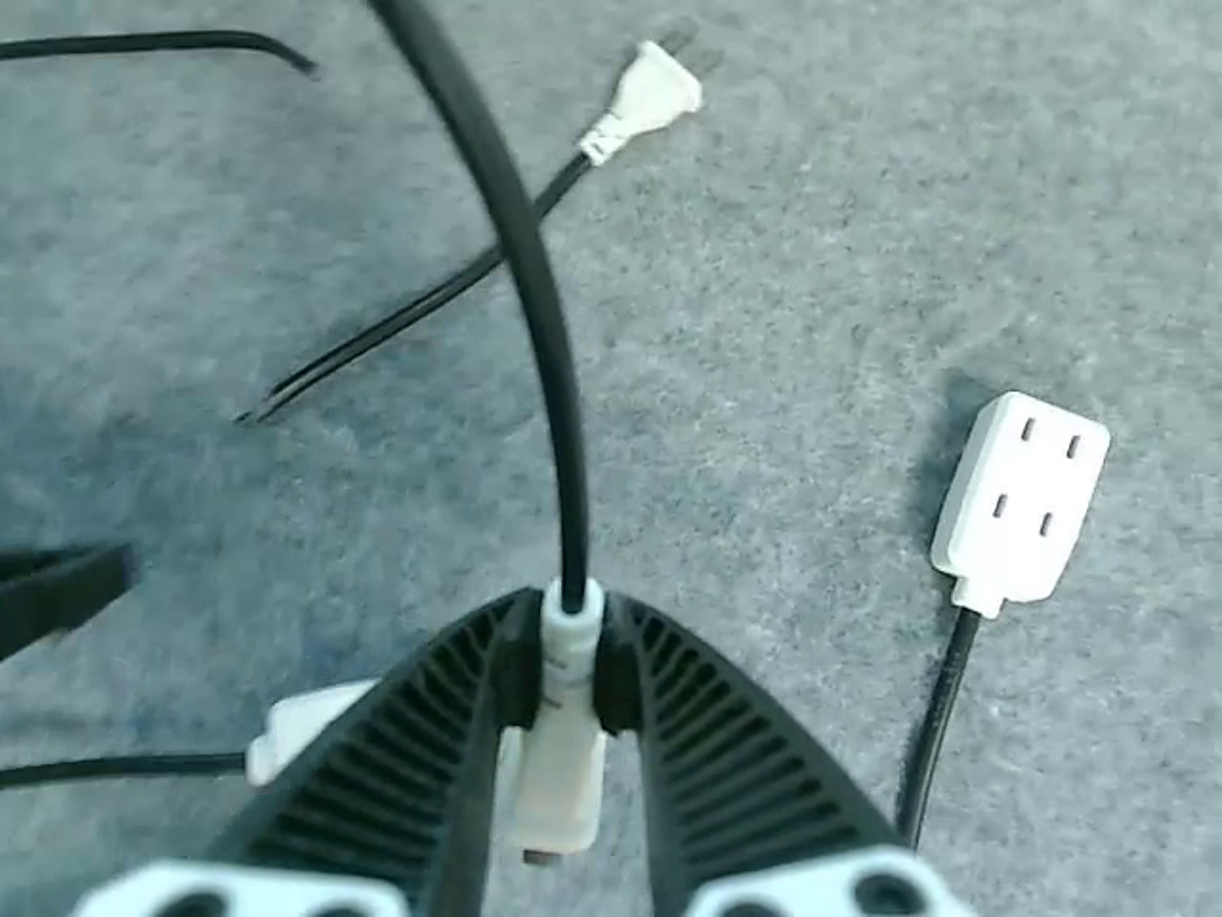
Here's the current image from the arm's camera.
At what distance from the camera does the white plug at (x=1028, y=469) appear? Close to 21.8 centimetres.
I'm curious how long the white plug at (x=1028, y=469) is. I'd put the white plug at (x=1028, y=469) at 5.6 centimetres.
